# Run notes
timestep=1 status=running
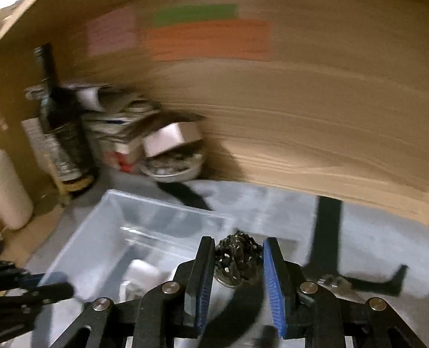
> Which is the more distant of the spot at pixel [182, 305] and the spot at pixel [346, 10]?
spot at pixel [346, 10]
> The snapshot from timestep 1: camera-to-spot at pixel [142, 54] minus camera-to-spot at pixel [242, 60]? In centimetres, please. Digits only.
5.6
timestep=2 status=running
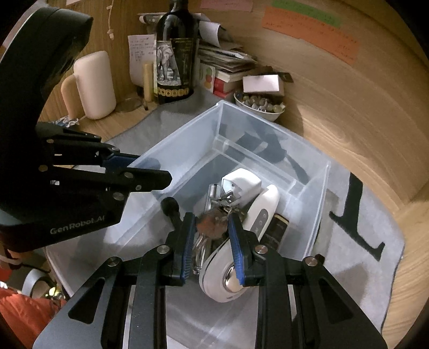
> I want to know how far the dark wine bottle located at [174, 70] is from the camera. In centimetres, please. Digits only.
23.3
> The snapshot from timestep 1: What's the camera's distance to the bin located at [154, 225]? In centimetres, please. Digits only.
27.7
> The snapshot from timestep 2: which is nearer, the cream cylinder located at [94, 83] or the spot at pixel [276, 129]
spot at pixel [276, 129]
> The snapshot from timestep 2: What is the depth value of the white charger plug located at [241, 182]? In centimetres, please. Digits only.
17.5
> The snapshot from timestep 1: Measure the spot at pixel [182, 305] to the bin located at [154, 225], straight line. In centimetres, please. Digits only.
21.6
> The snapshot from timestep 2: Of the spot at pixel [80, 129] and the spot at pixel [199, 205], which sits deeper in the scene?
spot at pixel [80, 129]
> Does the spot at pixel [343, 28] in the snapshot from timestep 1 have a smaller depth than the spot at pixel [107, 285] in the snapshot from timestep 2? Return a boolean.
false
